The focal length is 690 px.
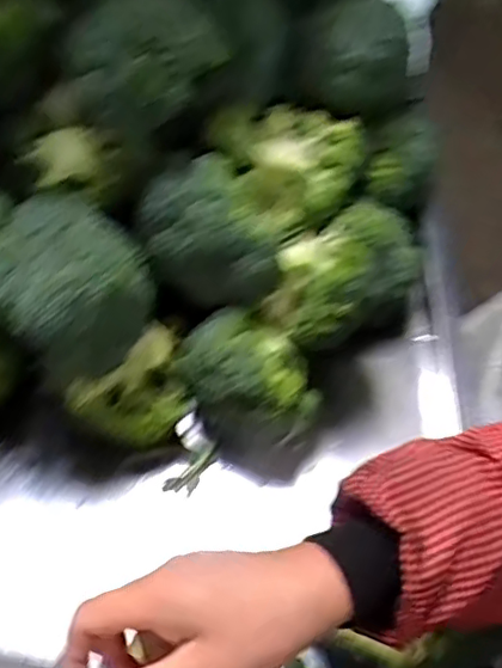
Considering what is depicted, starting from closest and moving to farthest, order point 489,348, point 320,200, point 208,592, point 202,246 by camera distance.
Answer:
1. point 208,592
2. point 202,246
3. point 320,200
4. point 489,348

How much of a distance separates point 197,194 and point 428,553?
1.092 ft

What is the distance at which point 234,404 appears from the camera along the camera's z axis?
54.2cm

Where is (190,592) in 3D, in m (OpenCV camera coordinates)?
(-0.028, 0.121, 0.315)

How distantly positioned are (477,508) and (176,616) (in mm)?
156

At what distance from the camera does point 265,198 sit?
616mm

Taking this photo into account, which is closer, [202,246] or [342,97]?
[202,246]

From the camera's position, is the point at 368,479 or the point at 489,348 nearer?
the point at 368,479

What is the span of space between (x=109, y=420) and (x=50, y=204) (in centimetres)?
17.3

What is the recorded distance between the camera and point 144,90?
516 millimetres

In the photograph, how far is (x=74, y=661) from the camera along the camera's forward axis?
32.9 centimetres

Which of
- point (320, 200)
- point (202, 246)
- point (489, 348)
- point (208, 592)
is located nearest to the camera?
point (208, 592)

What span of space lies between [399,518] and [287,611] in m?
0.069

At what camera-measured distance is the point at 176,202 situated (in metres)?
0.541

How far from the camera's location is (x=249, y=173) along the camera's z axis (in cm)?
61.2

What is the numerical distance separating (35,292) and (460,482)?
11.68 inches

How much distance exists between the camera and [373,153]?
70.3cm

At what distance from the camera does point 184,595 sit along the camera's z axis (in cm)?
31.5

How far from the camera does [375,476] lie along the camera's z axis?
0.343 meters

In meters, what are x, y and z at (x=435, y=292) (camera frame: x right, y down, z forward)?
(0.181, -0.041, 0.681)

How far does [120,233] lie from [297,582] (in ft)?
1.059

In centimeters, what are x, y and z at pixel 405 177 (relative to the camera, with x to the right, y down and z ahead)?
(15.0, -15.1, 67.8)

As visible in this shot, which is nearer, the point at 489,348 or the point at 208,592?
the point at 208,592
